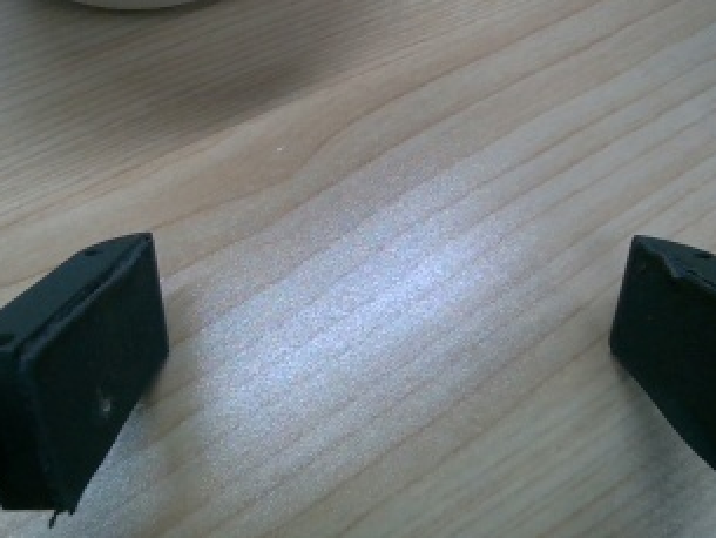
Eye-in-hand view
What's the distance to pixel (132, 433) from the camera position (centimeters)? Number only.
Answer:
9.2
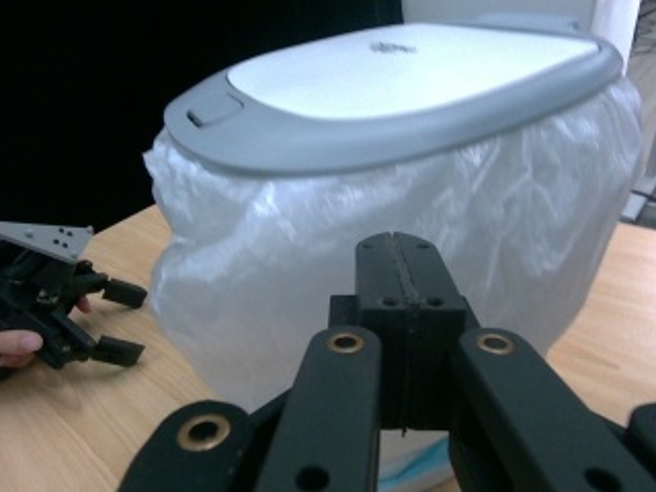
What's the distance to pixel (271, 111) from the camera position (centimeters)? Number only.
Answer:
18.0
